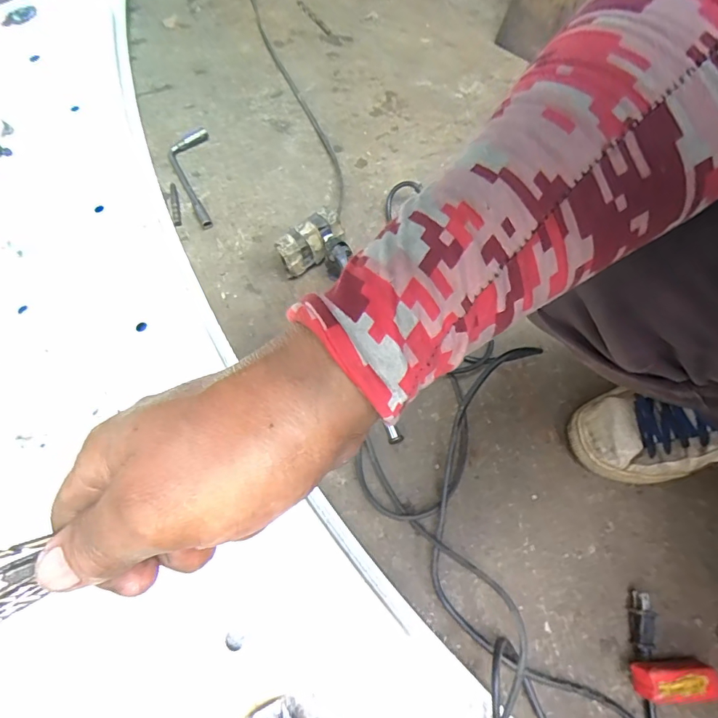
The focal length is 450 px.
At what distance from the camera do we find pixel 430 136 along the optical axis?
0.700m

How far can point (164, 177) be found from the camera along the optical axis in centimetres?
70.6

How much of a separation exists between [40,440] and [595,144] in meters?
0.603

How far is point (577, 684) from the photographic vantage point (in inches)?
16.61

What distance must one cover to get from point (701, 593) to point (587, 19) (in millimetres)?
532

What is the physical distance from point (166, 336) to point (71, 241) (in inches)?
8.09

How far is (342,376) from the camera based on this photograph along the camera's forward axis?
0.453ft

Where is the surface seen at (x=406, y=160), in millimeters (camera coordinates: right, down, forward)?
(72, -300, 686)

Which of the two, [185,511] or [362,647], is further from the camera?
[362,647]

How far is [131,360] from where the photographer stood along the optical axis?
0.542m

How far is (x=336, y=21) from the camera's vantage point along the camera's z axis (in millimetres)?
803

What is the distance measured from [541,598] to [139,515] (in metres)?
0.451

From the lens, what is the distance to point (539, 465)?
1.656ft

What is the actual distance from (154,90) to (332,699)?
93.0cm

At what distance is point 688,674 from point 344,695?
303 millimetres

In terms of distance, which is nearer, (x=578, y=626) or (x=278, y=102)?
(x=578, y=626)

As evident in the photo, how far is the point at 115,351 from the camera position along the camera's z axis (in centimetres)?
53.9

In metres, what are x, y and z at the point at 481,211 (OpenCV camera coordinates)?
(0.040, -0.048, 0.148)

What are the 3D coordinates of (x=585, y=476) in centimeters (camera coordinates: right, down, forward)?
(24.9, 12.9, 49.9)

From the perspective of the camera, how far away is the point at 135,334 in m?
0.546

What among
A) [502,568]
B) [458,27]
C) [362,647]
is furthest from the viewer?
[458,27]

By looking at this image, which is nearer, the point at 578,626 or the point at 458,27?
the point at 578,626

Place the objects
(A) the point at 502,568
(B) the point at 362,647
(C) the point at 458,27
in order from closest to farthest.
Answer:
(B) the point at 362,647 → (A) the point at 502,568 → (C) the point at 458,27
